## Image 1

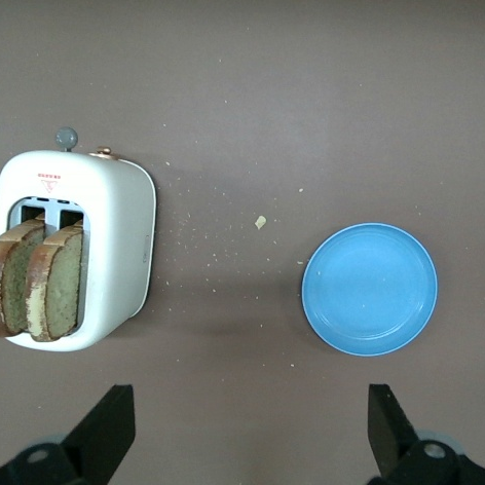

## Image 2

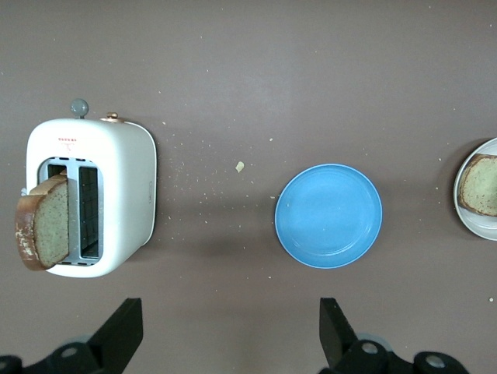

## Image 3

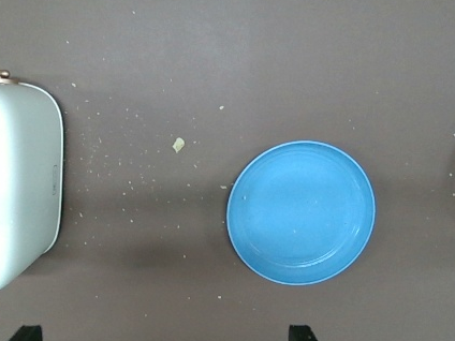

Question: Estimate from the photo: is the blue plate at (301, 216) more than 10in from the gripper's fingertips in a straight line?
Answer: Yes.

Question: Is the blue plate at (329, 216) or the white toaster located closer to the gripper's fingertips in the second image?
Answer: white toaster

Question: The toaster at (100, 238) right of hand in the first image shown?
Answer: No.

